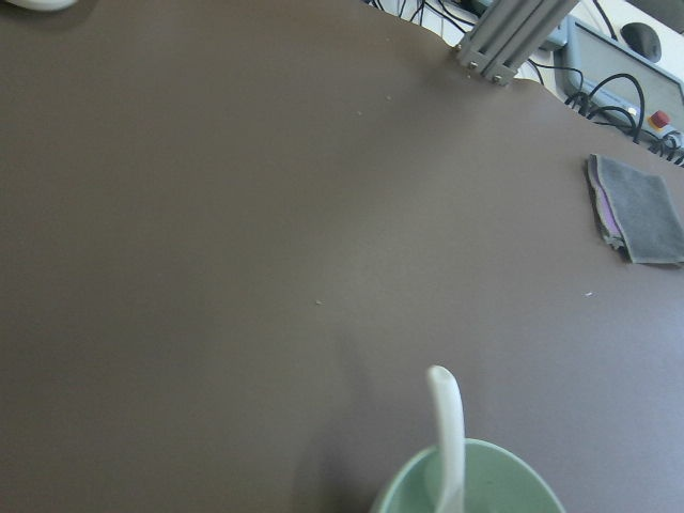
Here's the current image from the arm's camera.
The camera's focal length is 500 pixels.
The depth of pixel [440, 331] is 37 centimeters.
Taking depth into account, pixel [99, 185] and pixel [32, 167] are 4 centimeters apart.
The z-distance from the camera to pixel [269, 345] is 32 centimeters.
